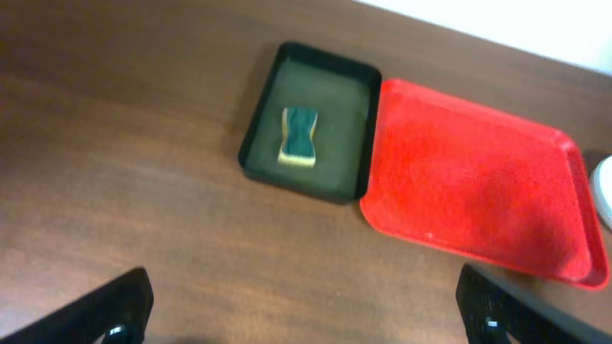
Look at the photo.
how much to nudge the hand left or right for the sponge @ (298, 136)

Left 13 mm.

Estimate how far from the lens the sponge @ (298, 136) is.
[A] 464 mm
[B] 224 mm

A

